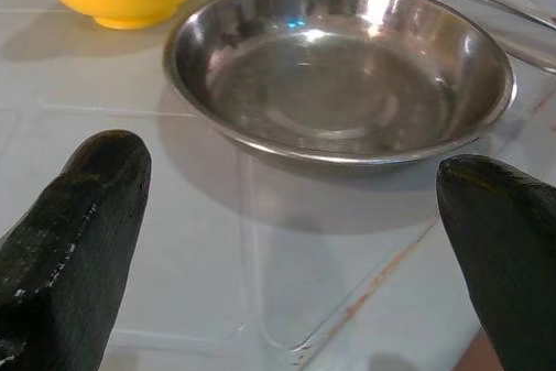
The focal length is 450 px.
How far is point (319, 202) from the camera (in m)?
0.178
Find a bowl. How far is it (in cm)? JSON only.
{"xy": [314, 71], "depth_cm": 24.4}
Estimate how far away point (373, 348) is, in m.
0.134
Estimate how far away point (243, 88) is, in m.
0.229
